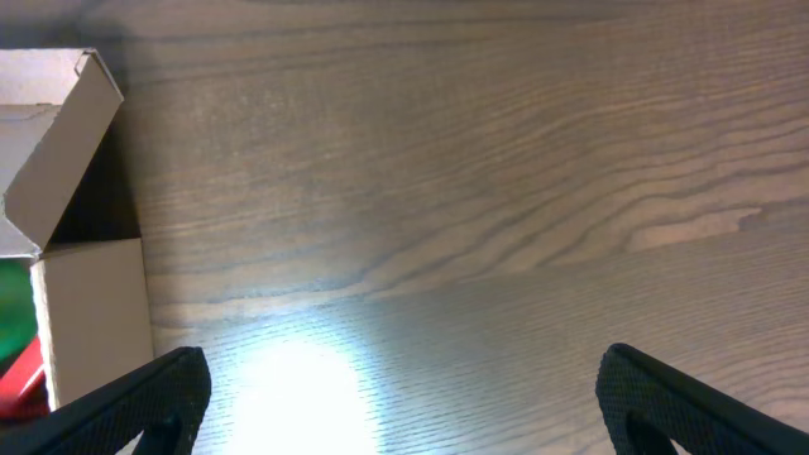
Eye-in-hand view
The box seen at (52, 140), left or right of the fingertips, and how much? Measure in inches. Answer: 7.8 in to the left
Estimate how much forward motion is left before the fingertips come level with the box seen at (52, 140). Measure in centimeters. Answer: 15.5 cm
